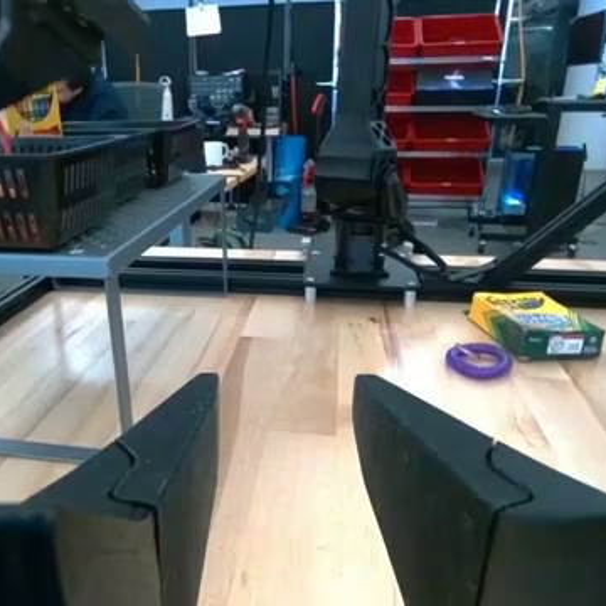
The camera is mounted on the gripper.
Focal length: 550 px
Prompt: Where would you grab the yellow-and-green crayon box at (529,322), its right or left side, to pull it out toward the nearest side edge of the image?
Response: right

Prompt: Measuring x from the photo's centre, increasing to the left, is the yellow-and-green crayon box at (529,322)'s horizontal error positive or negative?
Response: negative

